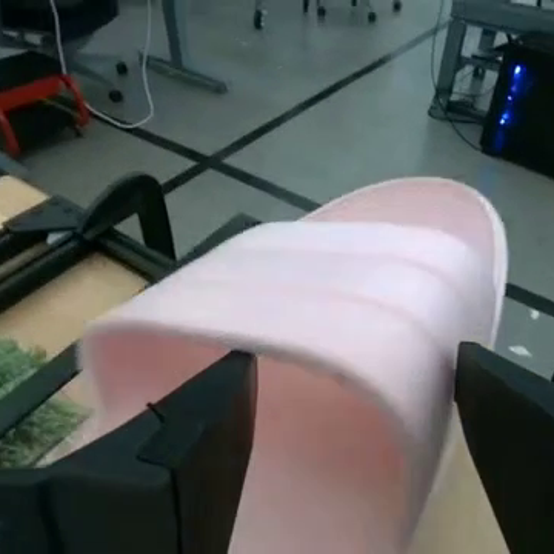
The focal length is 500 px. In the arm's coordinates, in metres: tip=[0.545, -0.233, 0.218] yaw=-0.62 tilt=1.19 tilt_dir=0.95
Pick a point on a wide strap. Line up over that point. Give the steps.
Wide strap: at (320, 310)
Going straight down, the gripper lands at: (354, 363)
Error right in the picture ≈ -0.007 m
Error up in the picture ≈ 0.005 m
Picture right, in the arm's axes = (cos(yaw), sin(yaw)) = (cos(-0.62), sin(-0.62)) = (0.814, -0.581)
Picture up, in the arm's axes = (-sin(yaw), cos(yaw)) = (0.581, 0.814)
Move = error right * picture right + error up * picture up = -0.007 * (0.814, -0.581) + 0.005 * (0.581, 0.814) = (-0.003, 0.008) m
Goal = tip + move = (0.545, -0.233) + (-0.003, 0.008) = (0.542, -0.225) m
Length of the move = sqrt((-0.003)^2 + 0.008^2) = 0.009 m
Already lined up (within 0.02 m)? 0.009 < 0.02, so yes
